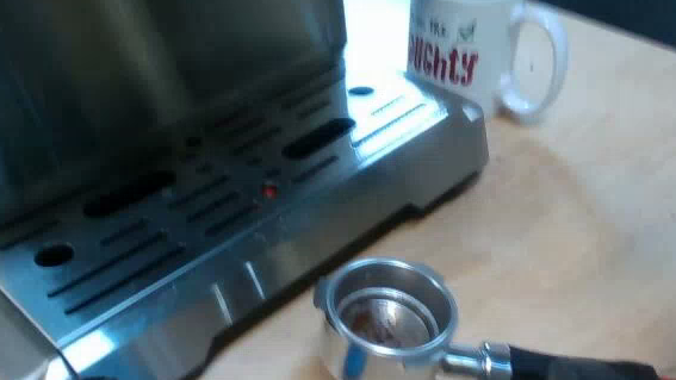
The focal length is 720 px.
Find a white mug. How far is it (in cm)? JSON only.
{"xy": [470, 6], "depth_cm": 48.6}
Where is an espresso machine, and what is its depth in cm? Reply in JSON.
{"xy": [162, 141], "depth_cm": 43.4}
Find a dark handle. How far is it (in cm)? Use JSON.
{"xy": [531, 366], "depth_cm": 33.1}
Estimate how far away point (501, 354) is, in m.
0.333
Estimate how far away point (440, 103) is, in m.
0.460
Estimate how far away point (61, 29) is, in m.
0.369
